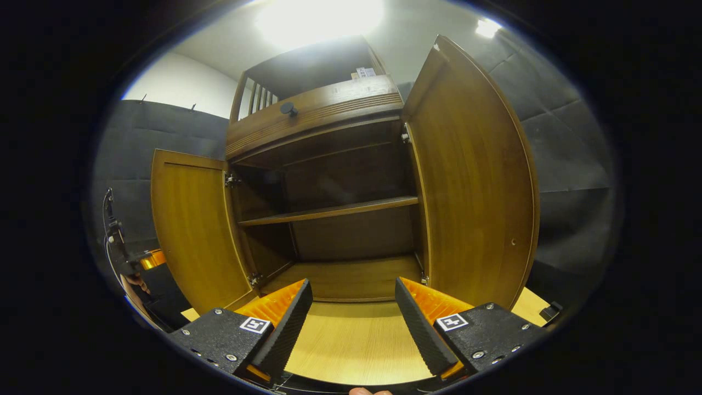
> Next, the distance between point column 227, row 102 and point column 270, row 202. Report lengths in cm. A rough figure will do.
Approx. 166cm.
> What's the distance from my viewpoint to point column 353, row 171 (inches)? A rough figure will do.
Approx. 29in.
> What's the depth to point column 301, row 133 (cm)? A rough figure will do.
Approx. 41cm.
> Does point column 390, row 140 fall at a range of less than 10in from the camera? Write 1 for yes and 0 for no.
0
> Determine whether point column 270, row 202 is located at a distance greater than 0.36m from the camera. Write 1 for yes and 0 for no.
1
